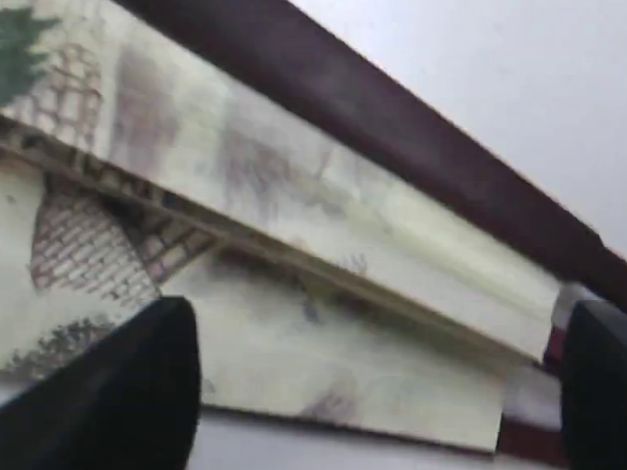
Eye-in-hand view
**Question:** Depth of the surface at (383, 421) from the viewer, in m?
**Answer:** 0.186 meters

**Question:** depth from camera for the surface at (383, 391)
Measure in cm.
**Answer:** 18.7 centimeters

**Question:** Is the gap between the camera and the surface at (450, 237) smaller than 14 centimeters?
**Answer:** No

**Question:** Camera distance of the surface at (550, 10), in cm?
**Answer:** 20.0 centimeters

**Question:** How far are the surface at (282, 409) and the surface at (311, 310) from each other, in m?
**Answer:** 0.025 meters

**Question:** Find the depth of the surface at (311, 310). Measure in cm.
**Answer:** 18.9 centimeters

